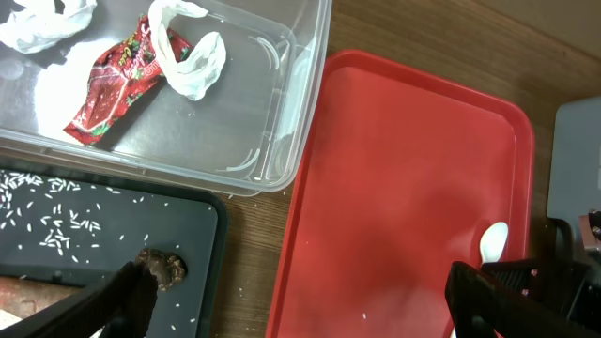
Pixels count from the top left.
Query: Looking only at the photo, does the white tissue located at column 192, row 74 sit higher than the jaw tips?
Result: yes
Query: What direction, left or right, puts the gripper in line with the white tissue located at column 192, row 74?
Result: left
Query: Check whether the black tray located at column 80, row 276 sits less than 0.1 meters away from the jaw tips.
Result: no
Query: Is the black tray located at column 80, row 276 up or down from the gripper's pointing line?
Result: down
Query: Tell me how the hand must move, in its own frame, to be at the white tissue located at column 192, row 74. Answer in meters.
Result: 0.099 meters to the left, 0.028 meters up, 0.218 meters forward
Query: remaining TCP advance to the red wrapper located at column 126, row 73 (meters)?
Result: about 0.211 meters
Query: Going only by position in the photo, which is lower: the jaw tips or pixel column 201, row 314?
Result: pixel column 201, row 314
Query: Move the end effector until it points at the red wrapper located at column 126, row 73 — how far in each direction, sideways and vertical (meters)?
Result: 0.157 meters to the left, 0.030 meters up
